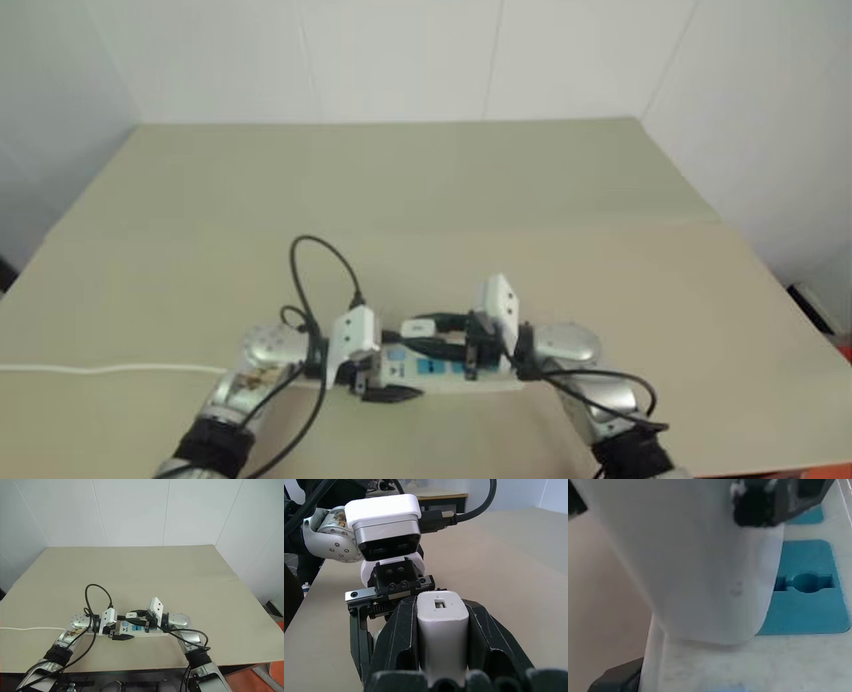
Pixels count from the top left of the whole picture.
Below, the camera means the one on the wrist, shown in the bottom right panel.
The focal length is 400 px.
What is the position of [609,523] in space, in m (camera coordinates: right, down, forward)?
(-0.014, -0.009, 0.059)

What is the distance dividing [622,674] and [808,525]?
6.4cm

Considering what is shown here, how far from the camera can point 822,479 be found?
6.3 cm

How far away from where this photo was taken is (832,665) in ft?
0.266

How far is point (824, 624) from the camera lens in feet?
0.294

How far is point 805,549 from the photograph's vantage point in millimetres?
107

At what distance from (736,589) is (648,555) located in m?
0.017

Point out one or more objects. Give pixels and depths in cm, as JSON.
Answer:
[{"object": "small white cube-shaped plastic charger", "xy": [674, 527], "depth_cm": 5.7}]

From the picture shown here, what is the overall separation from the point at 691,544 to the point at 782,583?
0.157ft

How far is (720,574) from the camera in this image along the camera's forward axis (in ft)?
0.212

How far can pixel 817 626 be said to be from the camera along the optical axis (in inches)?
3.52

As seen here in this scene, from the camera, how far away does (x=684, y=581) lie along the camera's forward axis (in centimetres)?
6.6

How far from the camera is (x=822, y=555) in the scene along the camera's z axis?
105 mm

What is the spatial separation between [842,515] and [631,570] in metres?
0.076

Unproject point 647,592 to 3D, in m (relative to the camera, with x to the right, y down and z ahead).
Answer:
(-0.011, 0.001, 0.073)
